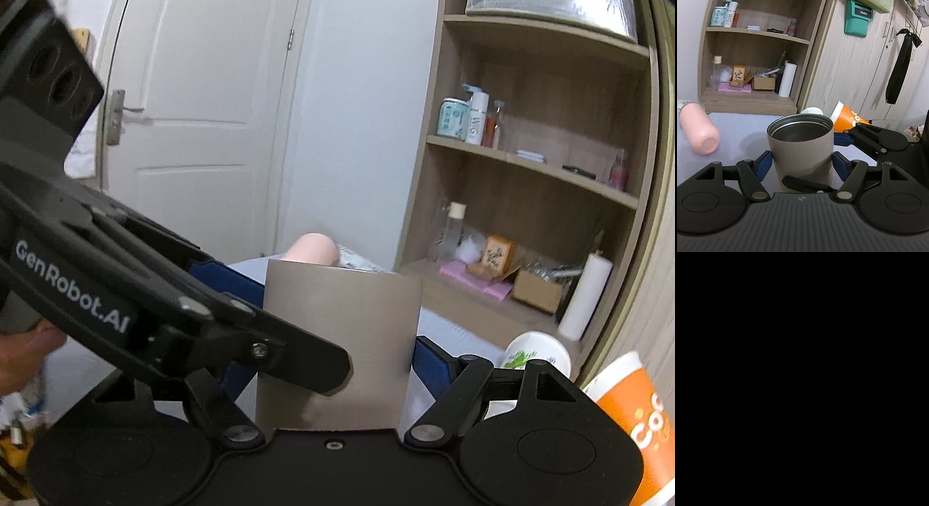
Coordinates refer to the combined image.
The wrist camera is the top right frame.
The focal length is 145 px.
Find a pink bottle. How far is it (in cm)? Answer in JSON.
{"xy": [700, 130], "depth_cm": 19.2}
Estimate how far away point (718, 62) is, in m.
0.59
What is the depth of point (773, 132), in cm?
16.2
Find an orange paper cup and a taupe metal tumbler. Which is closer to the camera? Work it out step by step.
Orange paper cup: pixel (848, 118), depth ≈ 36.7 cm
Taupe metal tumbler: pixel (801, 147), depth ≈ 12.2 cm
Depths: 12.2 < 36.7
Closer to the camera: taupe metal tumbler
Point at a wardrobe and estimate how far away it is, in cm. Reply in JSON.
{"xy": [867, 67], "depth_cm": 68.8}
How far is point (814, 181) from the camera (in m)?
0.13
